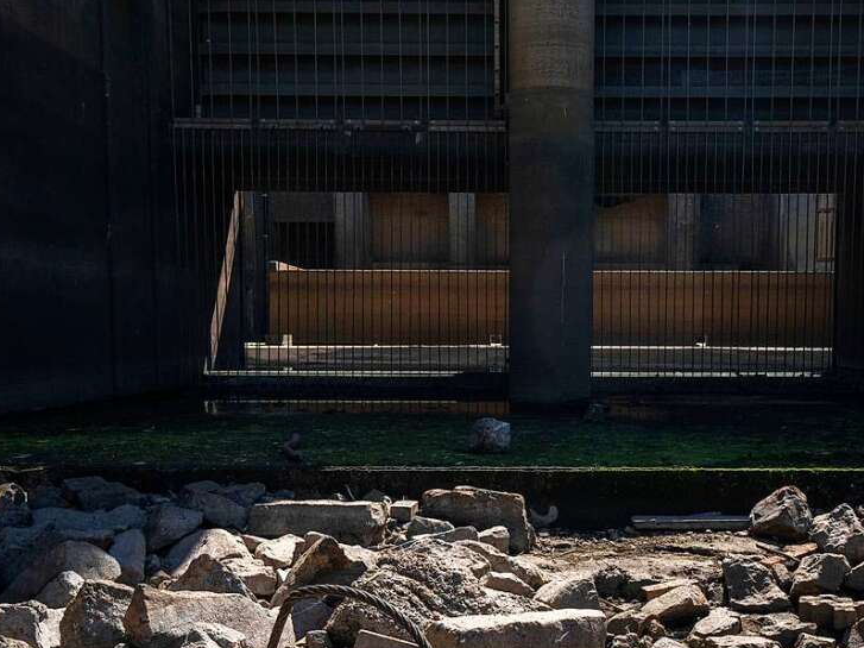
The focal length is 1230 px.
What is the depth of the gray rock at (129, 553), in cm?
578.9
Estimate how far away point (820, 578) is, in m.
5.594
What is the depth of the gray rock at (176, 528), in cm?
622.3
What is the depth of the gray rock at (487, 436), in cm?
844.5
